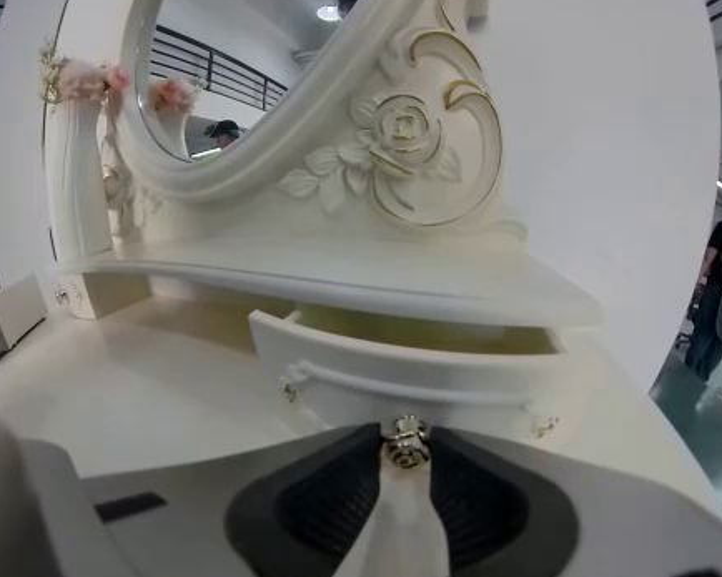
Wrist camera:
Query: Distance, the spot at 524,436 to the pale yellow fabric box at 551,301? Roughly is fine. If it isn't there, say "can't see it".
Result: can't see it
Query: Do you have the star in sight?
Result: Nope.
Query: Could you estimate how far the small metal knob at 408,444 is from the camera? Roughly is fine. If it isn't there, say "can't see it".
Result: It's 10 centimetres away.
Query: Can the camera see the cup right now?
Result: Nope.
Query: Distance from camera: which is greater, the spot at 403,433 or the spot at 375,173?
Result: It would be the spot at 375,173.
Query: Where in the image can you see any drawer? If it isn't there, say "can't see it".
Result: 408,363
